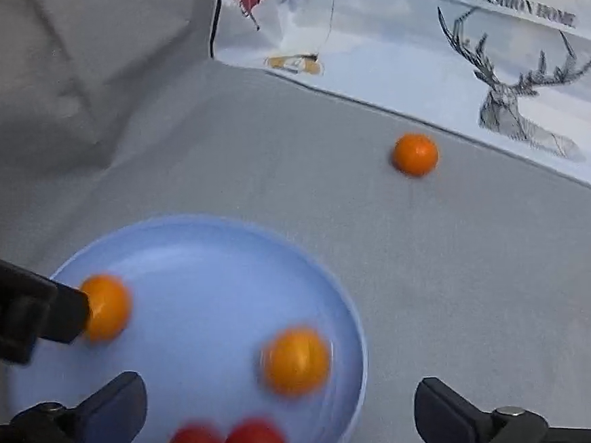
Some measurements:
larger camera distance the yellow round fruit at (294, 360) or the blue plate:
the blue plate
the yellow round fruit at (294, 360) width, estimated:
1.5 in
true distance the grey cloth at (76, 109) to the blue plate at (216, 287):
6.7 in
